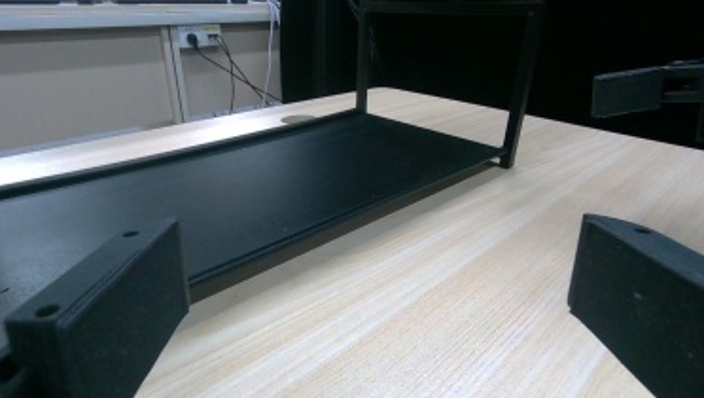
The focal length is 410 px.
How far is the spot at pixel (324, 18) from me, looking through this camera? Tell me briefly.
Answer:
The spot at pixel (324, 18) sits about 57.9 inches away.
How far is the spot at pixel (341, 152) from me, looking through this camera? Tell me briefly.
Answer:
The spot at pixel (341, 152) sits about 16.2 inches away.
How far is the spot at pixel (235, 381) from me, looking through this camera? Tell me briefly.
Answer:
The spot at pixel (235, 381) sits about 7.1 inches away.
